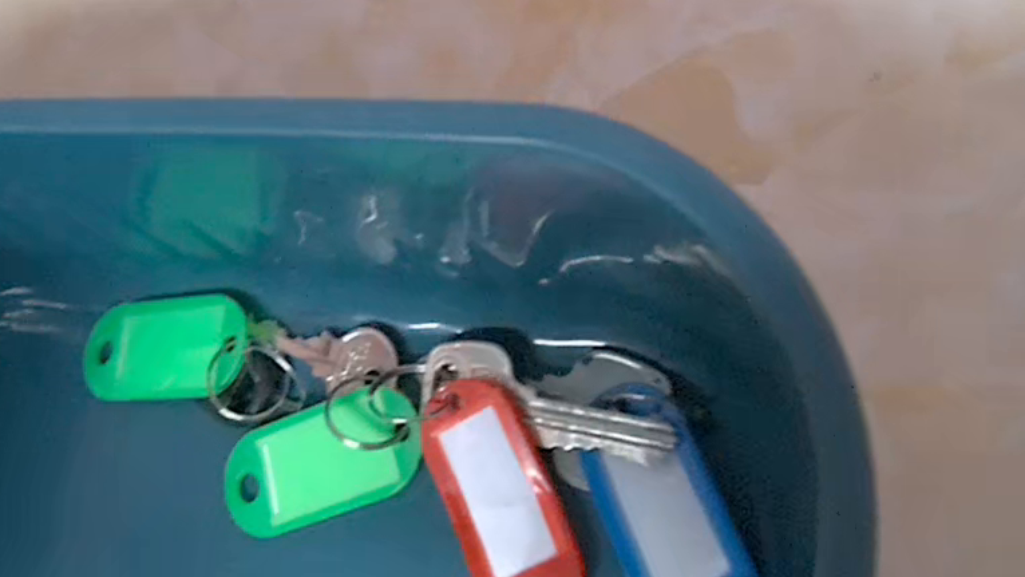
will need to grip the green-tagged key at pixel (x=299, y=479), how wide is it 0.021m.
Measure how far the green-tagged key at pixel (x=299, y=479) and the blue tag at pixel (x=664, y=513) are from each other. 0.074m.
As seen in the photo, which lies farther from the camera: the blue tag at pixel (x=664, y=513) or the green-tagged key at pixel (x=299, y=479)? The green-tagged key.
